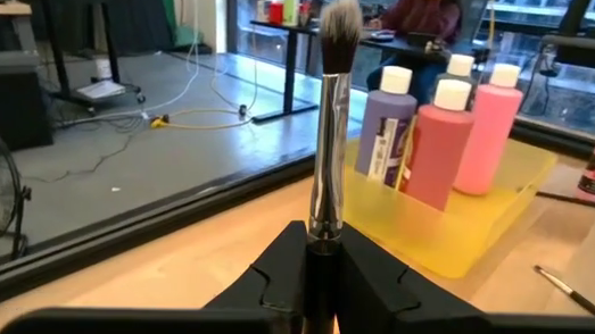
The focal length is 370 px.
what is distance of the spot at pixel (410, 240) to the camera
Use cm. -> 35.6
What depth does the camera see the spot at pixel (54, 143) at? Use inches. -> 92.7
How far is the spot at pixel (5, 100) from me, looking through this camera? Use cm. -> 205.8
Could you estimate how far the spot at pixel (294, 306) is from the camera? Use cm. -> 6.0
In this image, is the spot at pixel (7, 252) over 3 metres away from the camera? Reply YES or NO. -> NO
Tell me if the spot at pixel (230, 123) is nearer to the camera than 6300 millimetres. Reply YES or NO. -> YES
